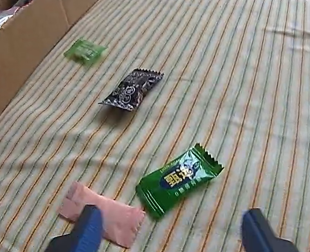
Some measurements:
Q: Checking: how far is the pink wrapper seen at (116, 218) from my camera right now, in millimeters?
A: about 151 mm
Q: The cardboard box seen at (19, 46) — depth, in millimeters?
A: about 232 mm
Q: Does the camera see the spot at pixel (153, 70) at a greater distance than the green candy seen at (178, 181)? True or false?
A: true
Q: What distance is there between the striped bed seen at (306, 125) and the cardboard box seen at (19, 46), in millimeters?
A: about 242 mm
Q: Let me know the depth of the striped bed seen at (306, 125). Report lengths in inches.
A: about 6.9 in
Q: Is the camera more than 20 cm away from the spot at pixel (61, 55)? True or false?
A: true
